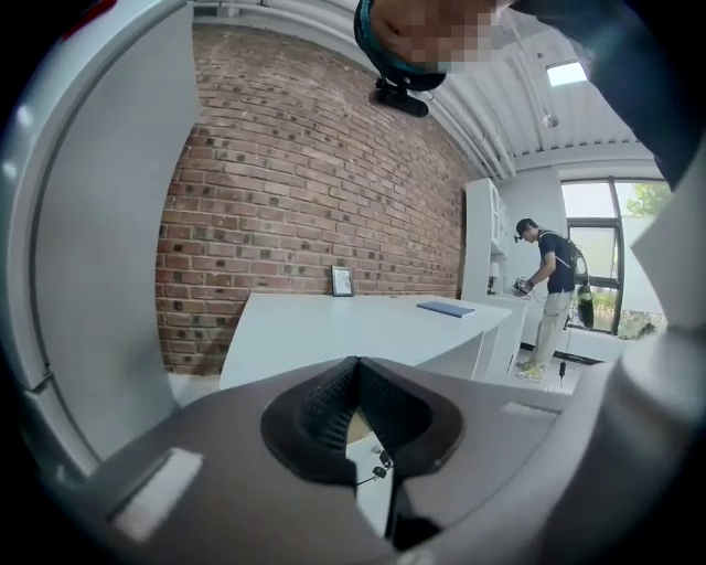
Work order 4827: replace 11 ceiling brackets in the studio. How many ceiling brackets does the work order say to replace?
The work order says to replace 11 ceiling brackets.

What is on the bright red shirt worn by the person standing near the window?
The person near the window is wearing a dark shirt, not a bright red one.

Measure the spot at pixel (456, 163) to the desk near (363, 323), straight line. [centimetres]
199.0

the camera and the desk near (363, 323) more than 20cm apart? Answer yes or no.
Yes.

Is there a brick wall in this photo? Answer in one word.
Yes

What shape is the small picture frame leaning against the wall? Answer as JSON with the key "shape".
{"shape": "rectangular"}

